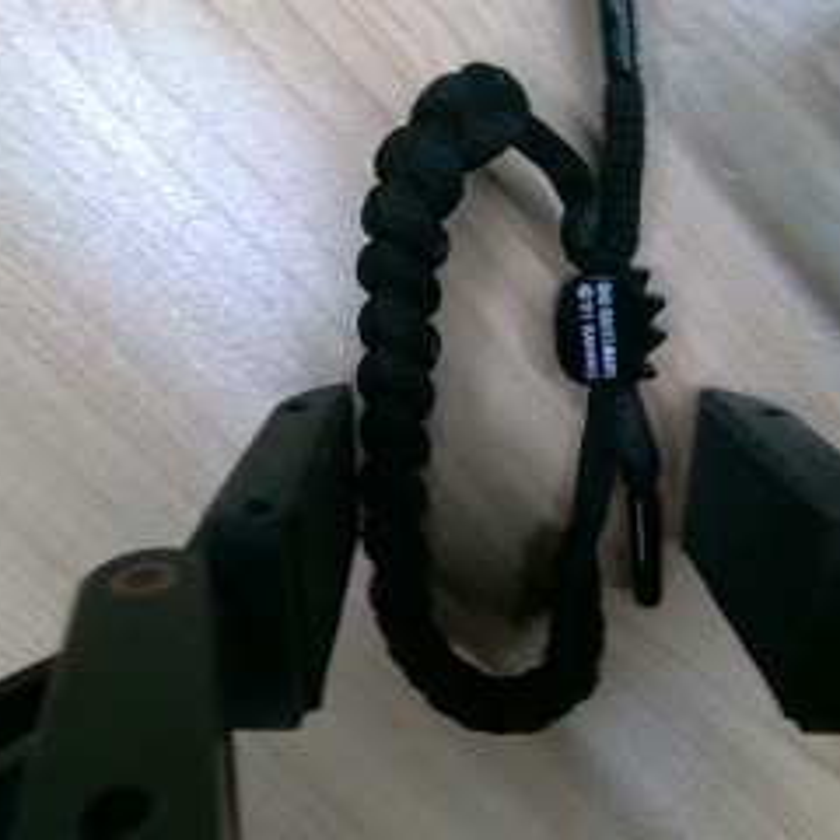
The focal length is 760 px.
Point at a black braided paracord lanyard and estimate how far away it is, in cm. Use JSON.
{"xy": [474, 120], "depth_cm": 7.3}
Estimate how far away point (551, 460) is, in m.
0.107
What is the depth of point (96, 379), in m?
0.109
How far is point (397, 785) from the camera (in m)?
0.124
